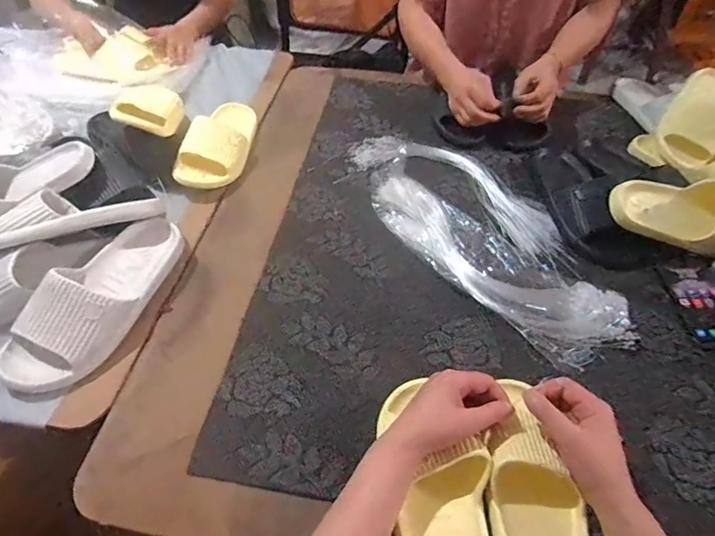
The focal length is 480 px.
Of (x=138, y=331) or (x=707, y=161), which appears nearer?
(x=138, y=331)

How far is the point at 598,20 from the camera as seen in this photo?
100.2 centimetres

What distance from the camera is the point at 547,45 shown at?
3.474ft

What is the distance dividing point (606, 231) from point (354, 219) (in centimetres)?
38.3

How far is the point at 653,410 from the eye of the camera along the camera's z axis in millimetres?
586

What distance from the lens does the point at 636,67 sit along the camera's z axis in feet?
7.660

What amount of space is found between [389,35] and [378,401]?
1290mm

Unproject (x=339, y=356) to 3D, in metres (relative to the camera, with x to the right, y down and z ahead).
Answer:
(-0.024, 0.115, 0.625)

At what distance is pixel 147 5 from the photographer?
4.562ft

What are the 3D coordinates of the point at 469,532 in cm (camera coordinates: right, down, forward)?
(10.9, 25.7, 47.2)

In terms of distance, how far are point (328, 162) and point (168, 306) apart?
388 mm

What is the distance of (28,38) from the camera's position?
3.662 ft

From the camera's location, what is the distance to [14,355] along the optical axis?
23.16 inches

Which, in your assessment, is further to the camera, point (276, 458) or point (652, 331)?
point (652, 331)

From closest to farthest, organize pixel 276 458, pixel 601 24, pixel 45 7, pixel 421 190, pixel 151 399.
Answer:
pixel 276 458 < pixel 151 399 < pixel 421 190 < pixel 601 24 < pixel 45 7

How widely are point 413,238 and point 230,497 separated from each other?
439 mm

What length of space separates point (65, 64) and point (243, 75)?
1.486 feet

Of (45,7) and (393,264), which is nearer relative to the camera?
(393,264)

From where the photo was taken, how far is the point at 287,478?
1.731ft

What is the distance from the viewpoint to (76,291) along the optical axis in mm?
587

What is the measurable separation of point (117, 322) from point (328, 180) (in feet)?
1.368

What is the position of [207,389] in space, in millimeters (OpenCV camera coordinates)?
(-202, 163, 645)

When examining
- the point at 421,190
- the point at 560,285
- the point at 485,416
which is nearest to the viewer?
the point at 485,416
